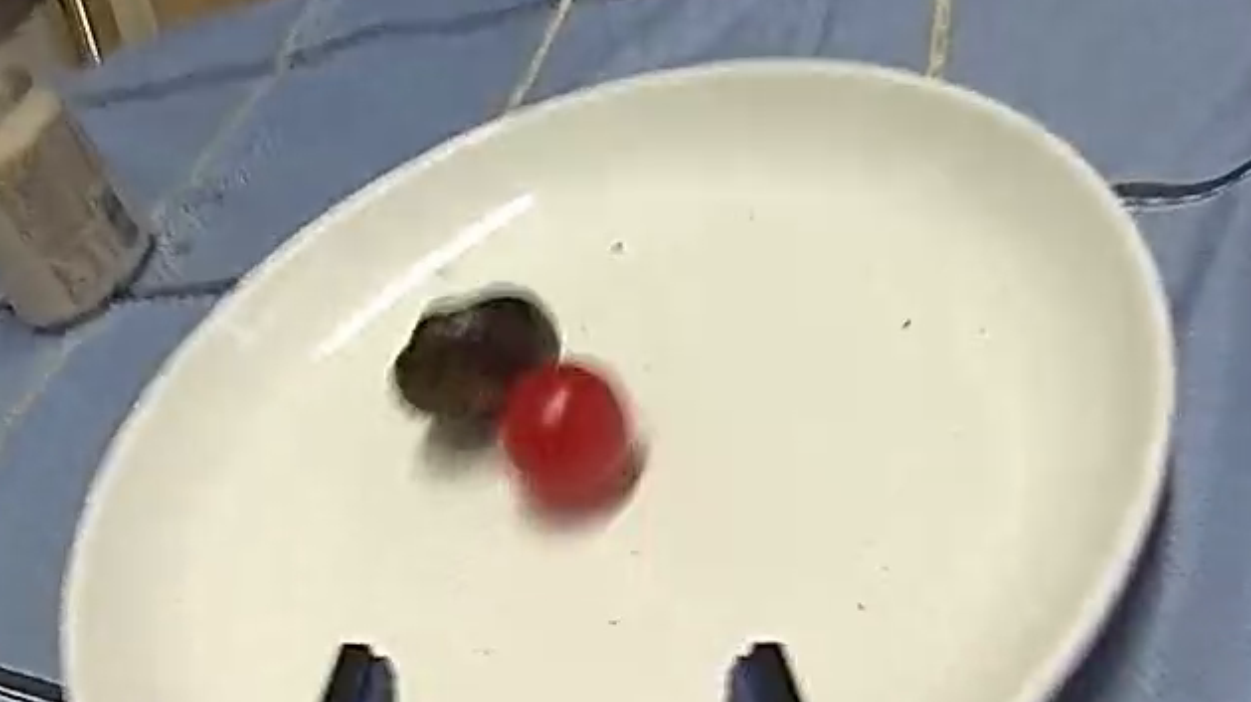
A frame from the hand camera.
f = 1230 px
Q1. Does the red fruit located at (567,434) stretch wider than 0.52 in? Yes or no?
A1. yes

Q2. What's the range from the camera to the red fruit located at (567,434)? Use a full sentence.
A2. The camera is separated from the red fruit located at (567,434) by 266 mm.

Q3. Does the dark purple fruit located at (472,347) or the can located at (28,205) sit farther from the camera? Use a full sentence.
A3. Of the dark purple fruit located at (472,347) and the can located at (28,205), the one with the larger depth is the can.

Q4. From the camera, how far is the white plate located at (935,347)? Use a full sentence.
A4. Along the camera's viewing axis, the white plate located at (935,347) is 273 mm out.

